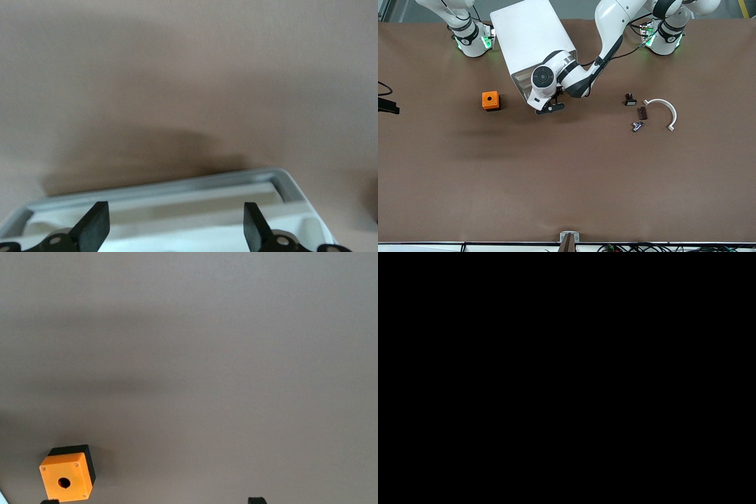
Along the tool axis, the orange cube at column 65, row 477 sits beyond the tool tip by 375mm.
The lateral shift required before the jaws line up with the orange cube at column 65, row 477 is 177mm left.
